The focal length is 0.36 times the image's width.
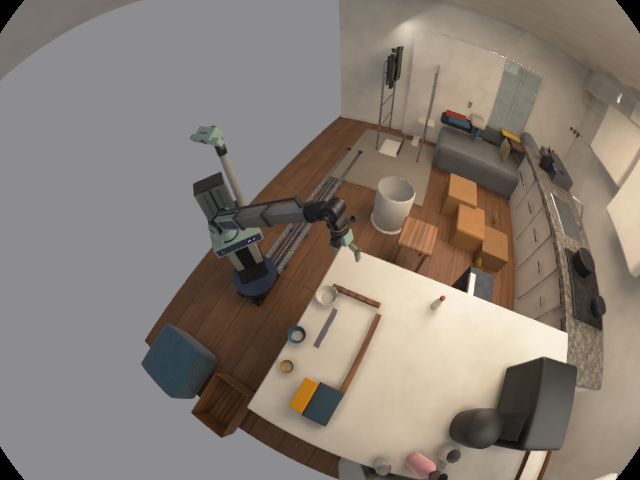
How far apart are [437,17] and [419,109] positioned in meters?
1.77

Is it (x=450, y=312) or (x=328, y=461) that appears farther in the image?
(x=328, y=461)

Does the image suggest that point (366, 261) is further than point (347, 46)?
No

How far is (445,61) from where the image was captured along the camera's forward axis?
2.48 meters

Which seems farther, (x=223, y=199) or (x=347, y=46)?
(x=347, y=46)

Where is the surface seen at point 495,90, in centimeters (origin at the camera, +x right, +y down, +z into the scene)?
(282.2, -240.4, 236.1)

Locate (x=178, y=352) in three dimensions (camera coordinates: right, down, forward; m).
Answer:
(-1.143, 0.909, 1.456)

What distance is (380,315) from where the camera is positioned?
3.507ft

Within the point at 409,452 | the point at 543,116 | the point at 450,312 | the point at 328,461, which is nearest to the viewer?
the point at 409,452

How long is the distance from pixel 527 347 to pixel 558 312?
0.79m

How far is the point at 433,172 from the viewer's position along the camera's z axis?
3.21 meters

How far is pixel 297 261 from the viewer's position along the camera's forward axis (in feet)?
7.90

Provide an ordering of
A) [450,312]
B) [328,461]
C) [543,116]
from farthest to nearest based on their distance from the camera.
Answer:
[543,116] > [328,461] > [450,312]

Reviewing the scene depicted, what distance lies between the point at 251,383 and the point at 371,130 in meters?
4.35

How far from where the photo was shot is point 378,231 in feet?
8.48

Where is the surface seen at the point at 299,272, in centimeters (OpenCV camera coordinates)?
(-21.0, 33.3, 233.1)

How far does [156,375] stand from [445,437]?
204.9 centimetres

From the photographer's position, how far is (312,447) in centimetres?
133.7

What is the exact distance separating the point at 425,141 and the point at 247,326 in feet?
13.81

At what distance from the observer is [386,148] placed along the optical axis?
3541mm

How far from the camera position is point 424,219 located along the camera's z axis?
8.725 ft

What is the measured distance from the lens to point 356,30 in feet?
9.12

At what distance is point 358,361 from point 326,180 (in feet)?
8.45
